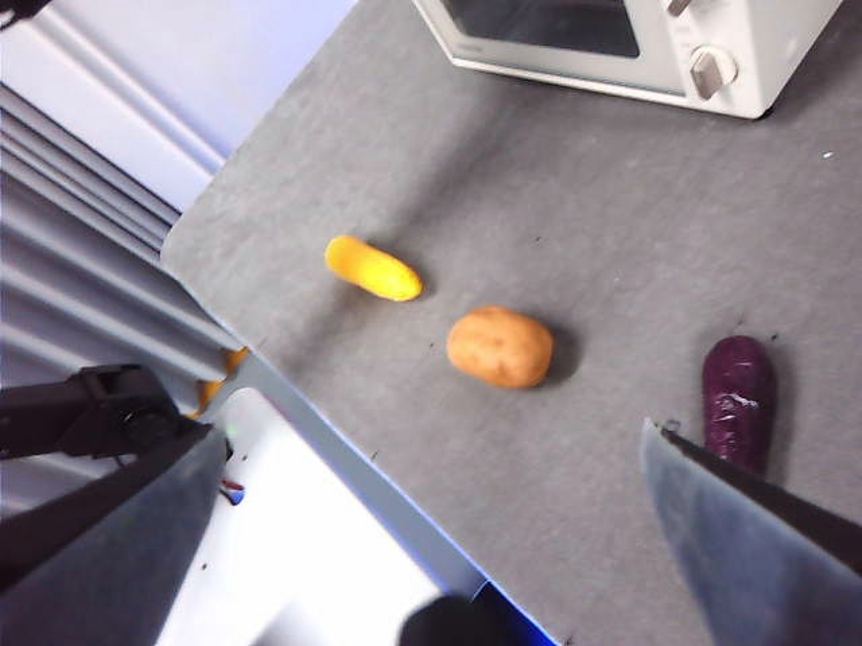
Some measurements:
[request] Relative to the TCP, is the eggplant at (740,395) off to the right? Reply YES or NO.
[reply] YES
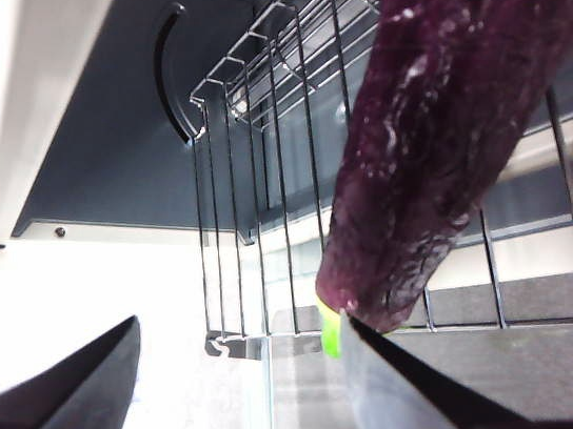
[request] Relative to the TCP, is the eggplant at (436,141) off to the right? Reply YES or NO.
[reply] YES
